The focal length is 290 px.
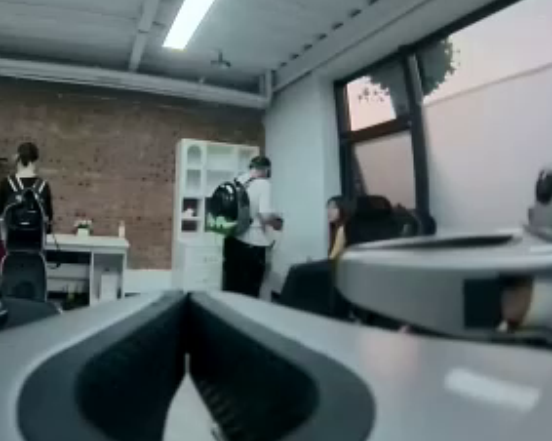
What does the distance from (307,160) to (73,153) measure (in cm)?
260.8

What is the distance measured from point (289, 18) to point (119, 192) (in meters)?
2.558

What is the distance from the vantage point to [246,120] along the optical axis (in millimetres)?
3787

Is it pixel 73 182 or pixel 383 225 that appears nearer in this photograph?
pixel 383 225

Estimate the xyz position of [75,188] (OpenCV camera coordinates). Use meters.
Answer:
(-2.124, -0.263, 2.667)

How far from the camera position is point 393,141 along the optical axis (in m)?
2.758

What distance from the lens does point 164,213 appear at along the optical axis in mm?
3261

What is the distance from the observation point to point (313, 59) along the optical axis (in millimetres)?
2925

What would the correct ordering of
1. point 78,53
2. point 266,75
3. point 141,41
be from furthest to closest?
point 266,75, point 78,53, point 141,41

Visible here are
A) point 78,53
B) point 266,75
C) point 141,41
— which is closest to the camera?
point 141,41

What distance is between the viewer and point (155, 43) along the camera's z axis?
2543 millimetres

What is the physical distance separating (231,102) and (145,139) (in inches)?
45.18

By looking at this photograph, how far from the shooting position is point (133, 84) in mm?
2639

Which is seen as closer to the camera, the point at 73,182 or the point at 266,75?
the point at 73,182

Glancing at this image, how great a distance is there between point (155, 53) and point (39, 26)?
4.357 feet

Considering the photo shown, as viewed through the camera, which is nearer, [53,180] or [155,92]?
[53,180]

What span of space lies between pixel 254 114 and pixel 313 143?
1.130m

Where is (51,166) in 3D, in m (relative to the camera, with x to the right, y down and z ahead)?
(-2.352, -0.477, 2.493)

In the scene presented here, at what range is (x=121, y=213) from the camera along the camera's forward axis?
2986 millimetres

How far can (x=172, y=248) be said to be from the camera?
3283mm

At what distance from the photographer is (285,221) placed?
360.1cm

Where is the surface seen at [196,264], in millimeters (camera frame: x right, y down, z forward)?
(-757, 448, 2866)

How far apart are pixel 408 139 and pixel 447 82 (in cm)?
58.4
